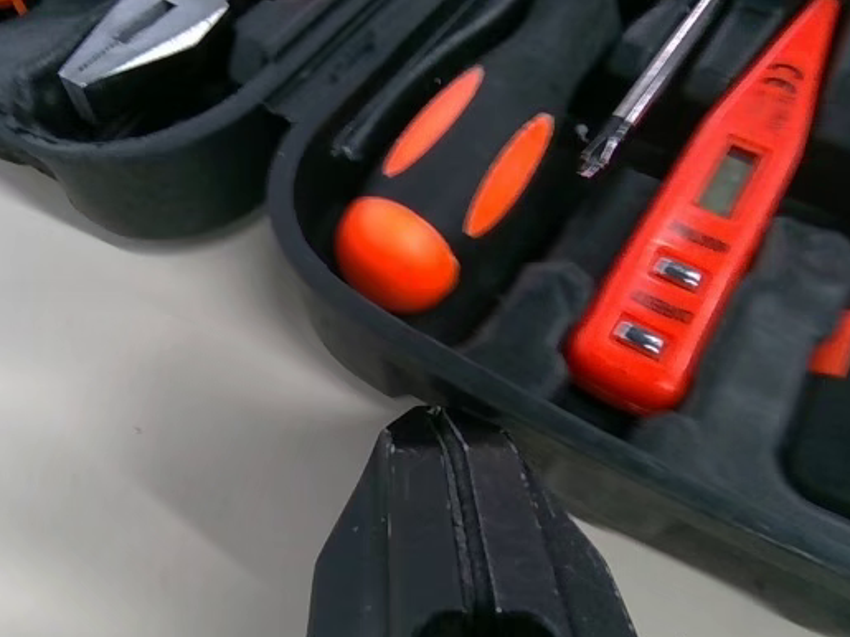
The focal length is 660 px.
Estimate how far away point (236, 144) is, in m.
0.109
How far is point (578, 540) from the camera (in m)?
0.070
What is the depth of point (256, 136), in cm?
11.1
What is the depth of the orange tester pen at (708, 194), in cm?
10.2
